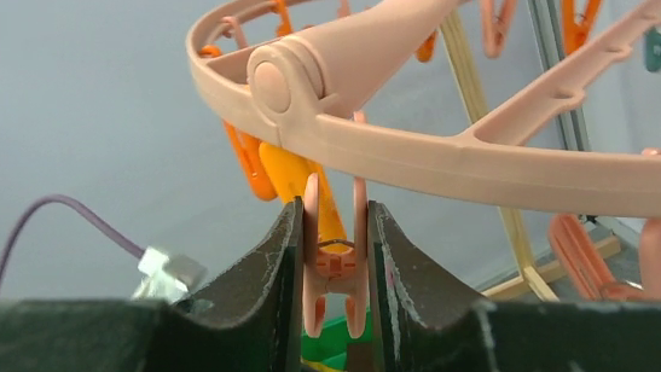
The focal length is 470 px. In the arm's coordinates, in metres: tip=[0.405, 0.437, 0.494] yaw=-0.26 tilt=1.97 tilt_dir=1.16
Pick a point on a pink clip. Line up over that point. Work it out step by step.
Pink clip: at (336, 274)
Going straight down, the gripper lands at: (338, 214)
Error right in the picture ≈ -0.003 m
Error up in the picture ≈ -0.018 m
Picture right, in the arm's axes = (cos(yaw), sin(yaw)) = (cos(-0.26), sin(-0.26)) = (0.966, -0.257)
Picture up, in the arm's axes = (-sin(yaw), cos(yaw)) = (0.257, 0.966)
Move = error right × picture right + error up × picture up = -0.003 × (0.966, -0.257) + (-0.018) × (0.257, 0.966) = (-0.008, -0.017) m
New position = tip + move = (0.405, 0.437) + (-0.008, -0.017) = (0.397, 0.420) m
Length of the move = √((-0.008)² + (-0.017)²) = 0.019 m
Lined up already (within 0.02 m)? 0.019 < 0.02, so yes
